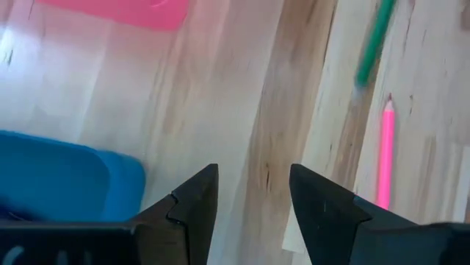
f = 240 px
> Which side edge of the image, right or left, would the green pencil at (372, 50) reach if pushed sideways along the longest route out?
Left.
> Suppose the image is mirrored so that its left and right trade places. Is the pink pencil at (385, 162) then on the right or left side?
Left.
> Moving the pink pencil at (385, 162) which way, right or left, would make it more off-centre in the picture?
Right.
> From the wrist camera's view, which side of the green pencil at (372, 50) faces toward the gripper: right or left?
Left.
